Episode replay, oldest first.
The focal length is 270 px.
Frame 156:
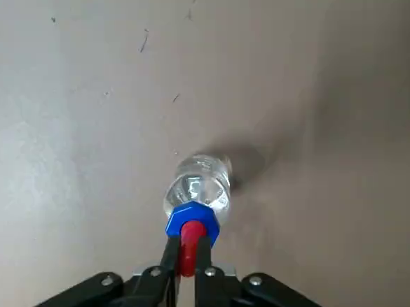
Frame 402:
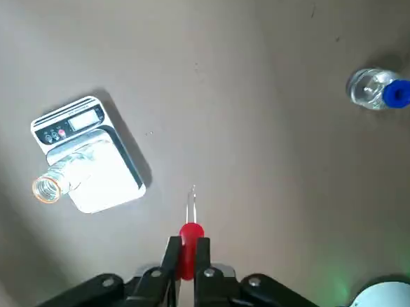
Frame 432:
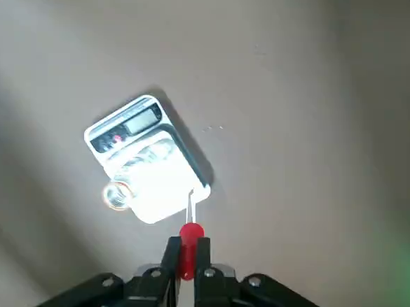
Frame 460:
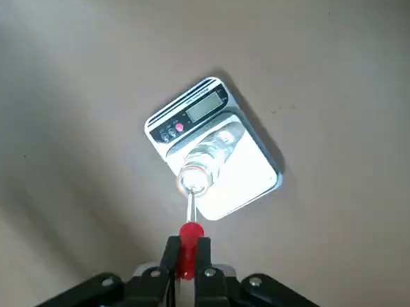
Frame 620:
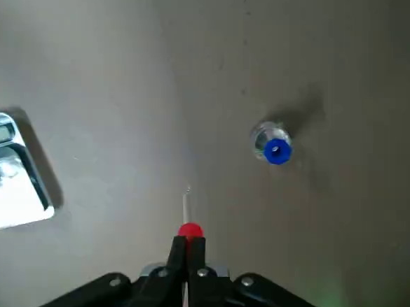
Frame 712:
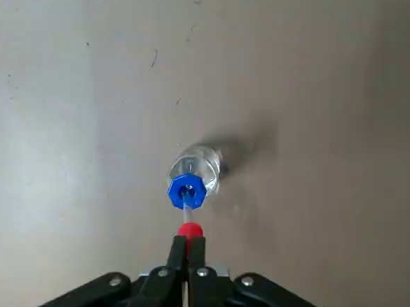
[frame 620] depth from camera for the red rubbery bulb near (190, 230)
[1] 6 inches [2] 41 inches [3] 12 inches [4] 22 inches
1
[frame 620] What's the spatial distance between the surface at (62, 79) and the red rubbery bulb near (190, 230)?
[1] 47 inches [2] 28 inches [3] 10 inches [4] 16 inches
4
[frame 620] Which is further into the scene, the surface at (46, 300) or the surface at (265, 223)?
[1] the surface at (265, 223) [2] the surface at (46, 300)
2
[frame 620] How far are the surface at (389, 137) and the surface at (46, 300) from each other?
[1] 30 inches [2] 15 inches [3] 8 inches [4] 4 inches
1
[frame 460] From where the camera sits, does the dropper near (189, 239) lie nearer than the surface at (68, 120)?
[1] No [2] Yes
2
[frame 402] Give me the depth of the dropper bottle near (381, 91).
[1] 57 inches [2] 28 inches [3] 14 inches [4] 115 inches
3
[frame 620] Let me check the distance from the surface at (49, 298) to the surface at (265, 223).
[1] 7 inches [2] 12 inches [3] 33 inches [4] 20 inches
4
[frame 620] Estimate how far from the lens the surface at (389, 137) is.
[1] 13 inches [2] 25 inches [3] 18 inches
3
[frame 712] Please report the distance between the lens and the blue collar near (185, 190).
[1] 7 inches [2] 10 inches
2
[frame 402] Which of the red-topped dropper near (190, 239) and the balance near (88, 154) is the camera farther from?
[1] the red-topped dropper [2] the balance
2
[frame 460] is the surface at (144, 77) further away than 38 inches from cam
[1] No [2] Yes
1
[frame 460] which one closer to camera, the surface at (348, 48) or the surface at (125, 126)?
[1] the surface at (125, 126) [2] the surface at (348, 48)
2
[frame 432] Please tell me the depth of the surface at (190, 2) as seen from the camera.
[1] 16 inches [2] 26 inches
1
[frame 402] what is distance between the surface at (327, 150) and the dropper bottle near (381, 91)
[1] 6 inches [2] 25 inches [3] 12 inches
1
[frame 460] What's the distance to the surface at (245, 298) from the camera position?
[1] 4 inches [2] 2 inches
1
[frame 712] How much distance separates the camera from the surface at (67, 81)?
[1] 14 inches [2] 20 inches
1
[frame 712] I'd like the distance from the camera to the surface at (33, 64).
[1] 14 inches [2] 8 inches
1
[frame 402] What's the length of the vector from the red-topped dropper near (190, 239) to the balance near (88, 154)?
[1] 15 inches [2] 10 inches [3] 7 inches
1
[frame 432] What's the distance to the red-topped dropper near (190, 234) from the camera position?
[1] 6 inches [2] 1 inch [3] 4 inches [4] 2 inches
1
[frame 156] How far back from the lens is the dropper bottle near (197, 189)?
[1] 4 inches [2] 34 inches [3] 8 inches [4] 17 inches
3
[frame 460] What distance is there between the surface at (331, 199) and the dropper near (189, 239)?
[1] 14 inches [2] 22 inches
1
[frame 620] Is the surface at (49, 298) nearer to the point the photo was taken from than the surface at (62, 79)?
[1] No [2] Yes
1
